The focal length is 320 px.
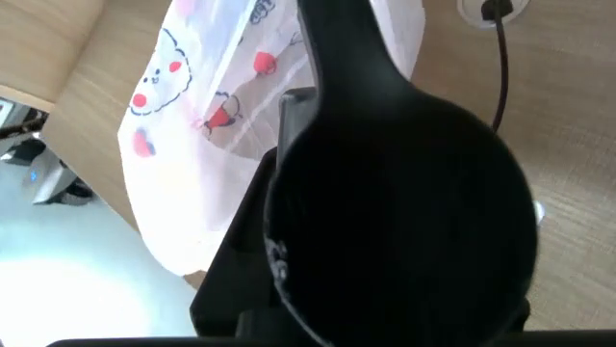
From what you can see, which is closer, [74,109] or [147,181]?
[147,181]

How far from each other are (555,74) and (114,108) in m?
0.540

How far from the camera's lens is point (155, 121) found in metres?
0.284

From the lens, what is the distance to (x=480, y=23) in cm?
28.7

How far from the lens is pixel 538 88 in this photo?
255 millimetres

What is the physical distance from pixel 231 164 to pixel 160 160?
79 mm

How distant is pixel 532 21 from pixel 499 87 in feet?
0.214

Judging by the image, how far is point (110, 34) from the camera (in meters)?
0.527

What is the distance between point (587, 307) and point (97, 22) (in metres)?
0.737

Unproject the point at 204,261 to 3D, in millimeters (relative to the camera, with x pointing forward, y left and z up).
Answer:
(249, 82, -74)

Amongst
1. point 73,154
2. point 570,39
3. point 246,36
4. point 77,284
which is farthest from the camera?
point 77,284

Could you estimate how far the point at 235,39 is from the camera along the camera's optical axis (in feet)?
0.914

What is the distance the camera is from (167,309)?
1.306 metres

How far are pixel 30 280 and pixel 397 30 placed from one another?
7.410 feet

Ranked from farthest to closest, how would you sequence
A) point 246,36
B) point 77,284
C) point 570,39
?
point 77,284 → point 246,36 → point 570,39

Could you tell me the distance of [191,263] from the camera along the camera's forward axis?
249 millimetres

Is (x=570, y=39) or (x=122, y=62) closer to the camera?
(x=570, y=39)

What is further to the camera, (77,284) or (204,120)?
(77,284)

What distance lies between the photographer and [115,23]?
528mm

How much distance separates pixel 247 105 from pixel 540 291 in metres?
0.315

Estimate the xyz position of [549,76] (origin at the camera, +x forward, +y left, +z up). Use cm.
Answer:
(25.4, -19.8, 7.6)

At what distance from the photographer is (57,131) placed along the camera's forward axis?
51.8cm

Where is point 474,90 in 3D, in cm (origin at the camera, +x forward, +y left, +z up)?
(27.4, -14.7, 7.0)
